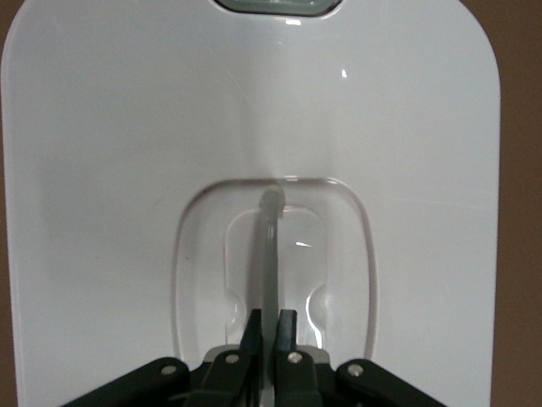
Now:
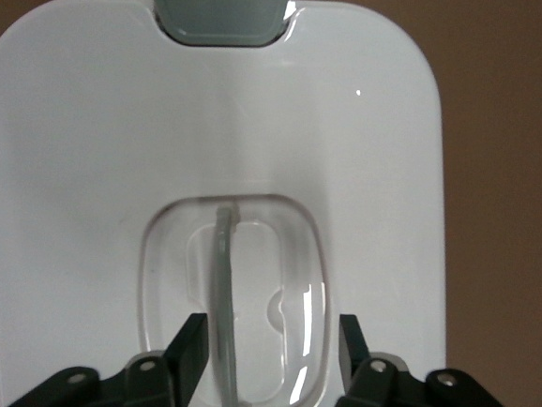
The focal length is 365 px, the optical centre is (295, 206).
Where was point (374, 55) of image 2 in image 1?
[434, 32]
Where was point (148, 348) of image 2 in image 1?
[181, 343]
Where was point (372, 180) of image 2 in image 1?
[427, 168]
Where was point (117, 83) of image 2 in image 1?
[157, 51]
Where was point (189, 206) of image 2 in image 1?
[231, 189]
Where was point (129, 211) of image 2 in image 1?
[166, 192]
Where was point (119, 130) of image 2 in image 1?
[157, 103]
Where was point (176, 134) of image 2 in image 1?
[219, 109]
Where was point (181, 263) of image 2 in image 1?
[219, 252]
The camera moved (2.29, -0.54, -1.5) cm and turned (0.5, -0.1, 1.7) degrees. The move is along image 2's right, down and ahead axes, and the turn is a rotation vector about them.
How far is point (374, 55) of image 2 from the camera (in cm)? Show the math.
Same point in image 1: (434, 32)
Lens distortion: small
Without the rotation = (434, 32) rotated by (-0.5, 0.1, -1.7) degrees = (429, 32)
Disparity in x = 429 - 374 = 55 px
Pixels from centre = 429 - 295 = 134 px
Depth = (focal length × move right - pixels from centre × move ahead) / disparity = (365 × 2.29 - 134 × (-1.5)) / 55 = (835.85 - (-201)) / 55 = 1036.85 / 55 = 18.9 cm
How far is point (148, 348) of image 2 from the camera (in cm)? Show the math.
Same point in image 1: (181, 343)
Lens distortion: small
Without the rotation = (181, 343) rotated by (-0.5, 0.1, -1.7) degrees = (185, 350)
Disparity in x = 185 - 148 = 37 px
Pixels from centre = 185 - 295 = -110 px
Depth = (focal length × move right - pixels from centre × move ahead) / disparity = (365 × 2.29 - (-110) × (-1.5)) / 37 = (835.85 - 165) / 37 = 670.85 / 37 = 18.1 cm
